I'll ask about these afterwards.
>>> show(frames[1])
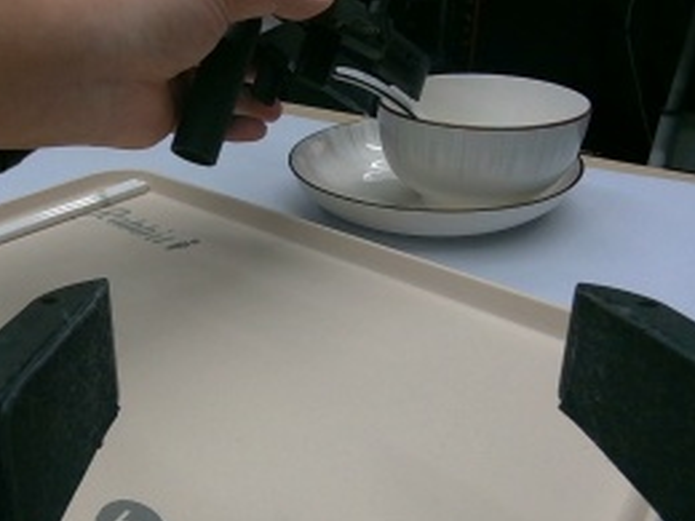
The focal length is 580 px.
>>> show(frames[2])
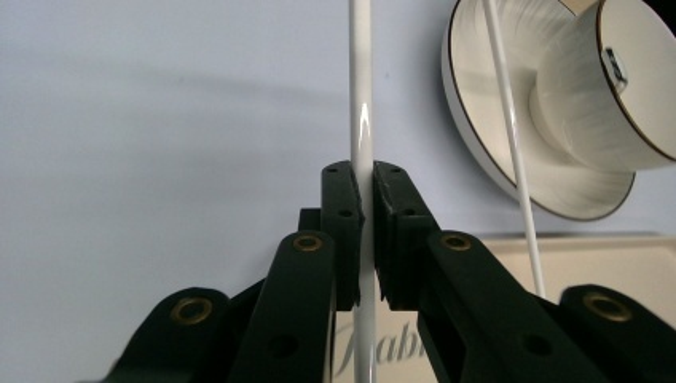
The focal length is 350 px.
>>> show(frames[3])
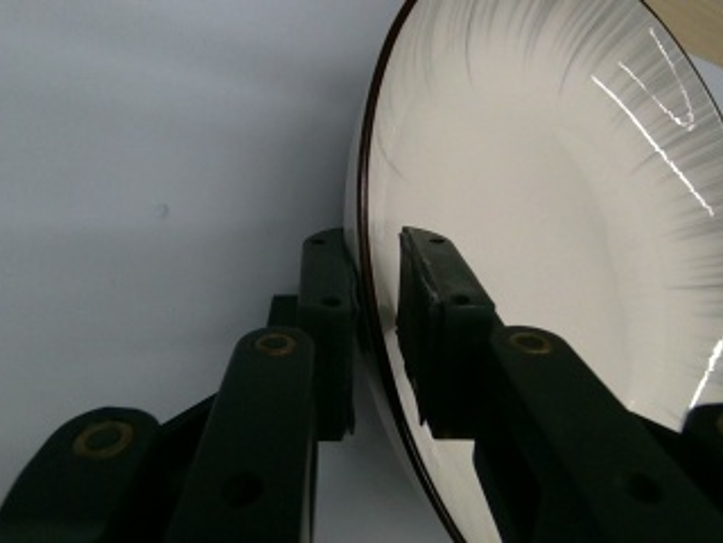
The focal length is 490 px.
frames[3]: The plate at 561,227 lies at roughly 16.4 centimetres from the camera.
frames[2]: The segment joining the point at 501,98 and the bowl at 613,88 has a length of 6.3 centimetres.
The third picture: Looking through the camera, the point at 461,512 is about 10.6 centimetres away.
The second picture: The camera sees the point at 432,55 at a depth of 24.4 centimetres.
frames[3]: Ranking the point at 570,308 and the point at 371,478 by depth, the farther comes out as the point at 570,308.
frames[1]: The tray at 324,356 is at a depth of 24.4 centimetres.
